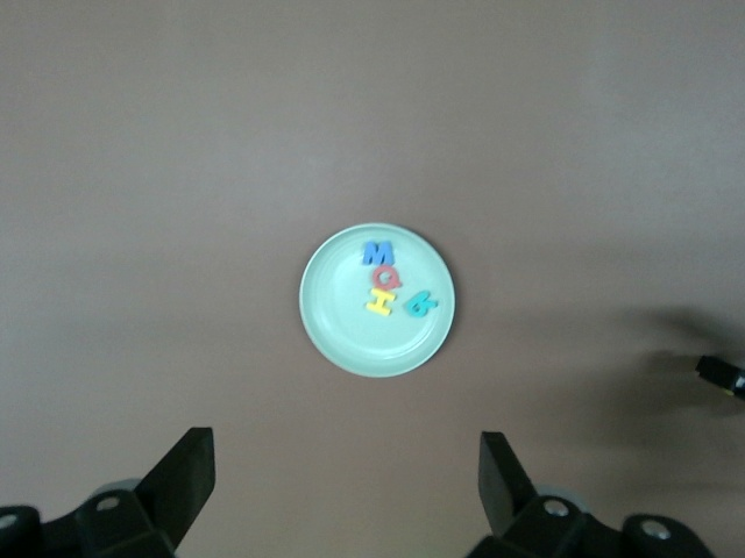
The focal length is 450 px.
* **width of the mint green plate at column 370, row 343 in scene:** 19.9 centimetres
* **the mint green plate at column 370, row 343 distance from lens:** 60.9 centimetres
